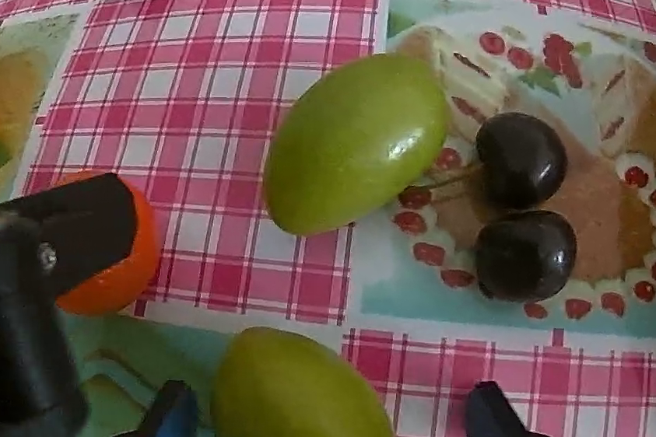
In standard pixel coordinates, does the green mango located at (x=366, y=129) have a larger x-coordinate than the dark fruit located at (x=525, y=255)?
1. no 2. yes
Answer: 1
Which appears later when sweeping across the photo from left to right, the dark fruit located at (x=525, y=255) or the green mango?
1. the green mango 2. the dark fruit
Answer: 2
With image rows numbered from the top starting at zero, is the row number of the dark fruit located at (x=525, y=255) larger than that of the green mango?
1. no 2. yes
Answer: 2
